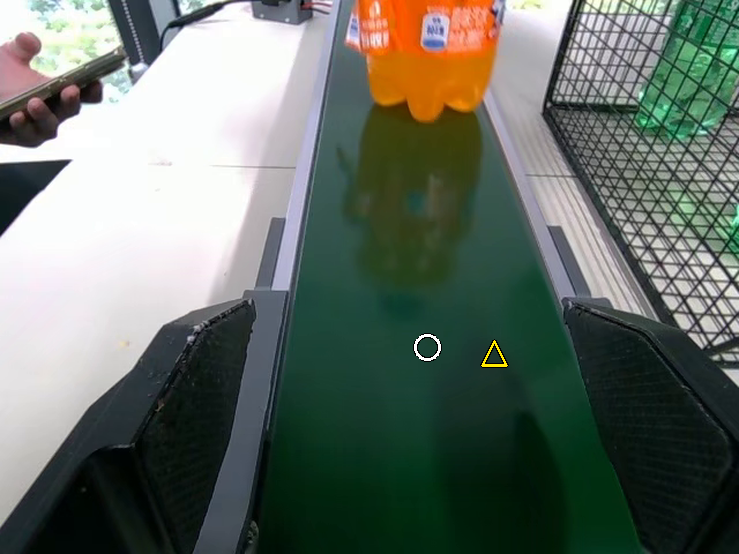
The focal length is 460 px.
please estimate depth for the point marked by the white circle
128 mm

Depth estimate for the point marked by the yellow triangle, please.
126 mm

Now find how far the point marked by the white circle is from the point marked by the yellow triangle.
18 mm

